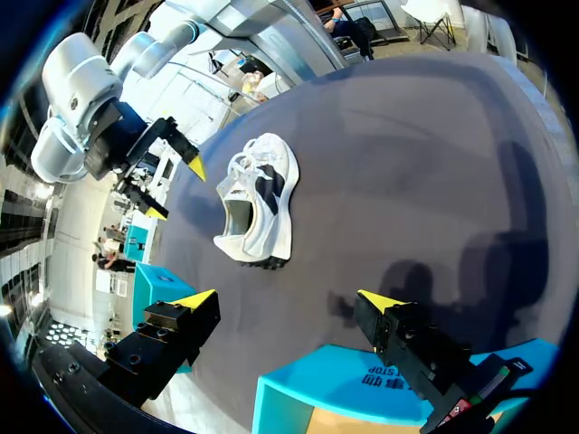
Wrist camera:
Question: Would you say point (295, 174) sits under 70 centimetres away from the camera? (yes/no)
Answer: Yes

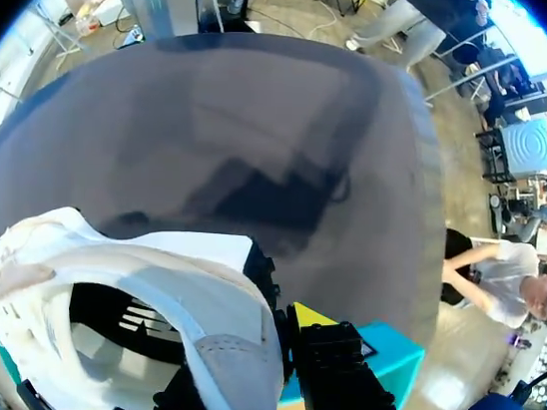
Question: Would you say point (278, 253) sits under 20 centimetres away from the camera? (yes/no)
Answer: No

